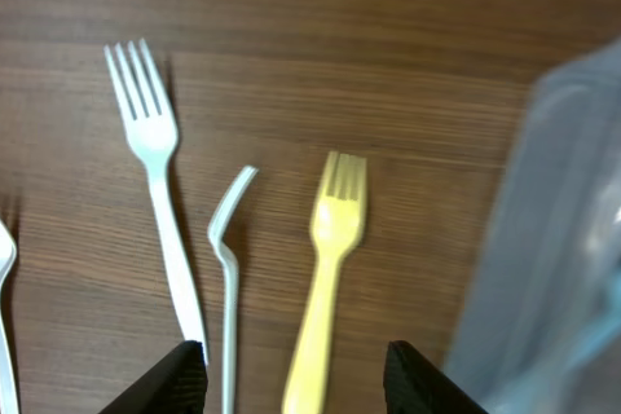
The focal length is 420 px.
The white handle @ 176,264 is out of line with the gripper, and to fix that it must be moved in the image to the right.
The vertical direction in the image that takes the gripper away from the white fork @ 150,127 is down.
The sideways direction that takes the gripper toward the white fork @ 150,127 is left.
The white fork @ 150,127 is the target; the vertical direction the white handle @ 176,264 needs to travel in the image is up.
